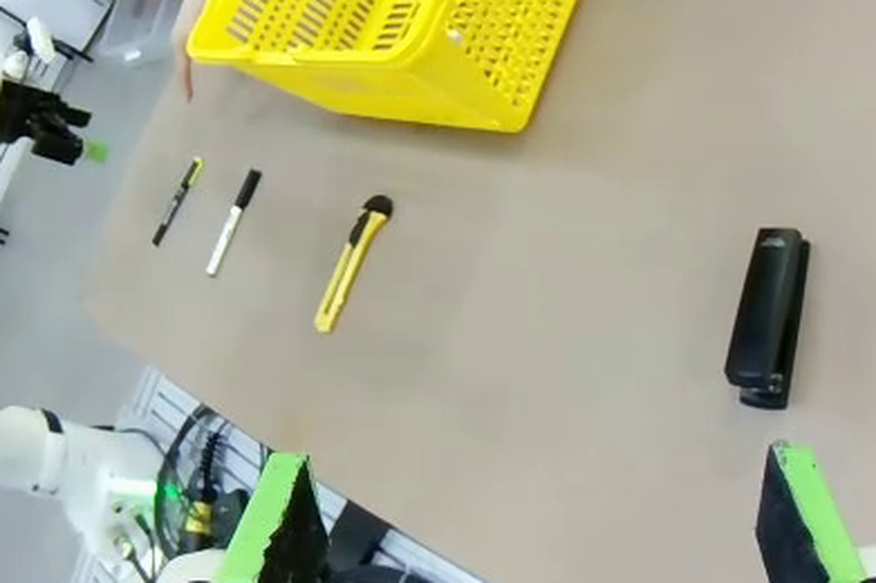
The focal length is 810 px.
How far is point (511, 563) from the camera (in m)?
0.57
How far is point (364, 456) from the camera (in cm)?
68.9
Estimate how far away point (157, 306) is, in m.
0.96
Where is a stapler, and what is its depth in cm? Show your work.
Position in the image: (771, 315)
Opposite edges: (752, 407), (782, 227)
Size in the image = √((782 − 752)² + (407 − 227)²) = 182 px
True size ≈ 12.2 cm
Distance from the camera = focal length × true size ÷ size in the image = 810 × 12.2 ÷ 182 = 54.3 cm
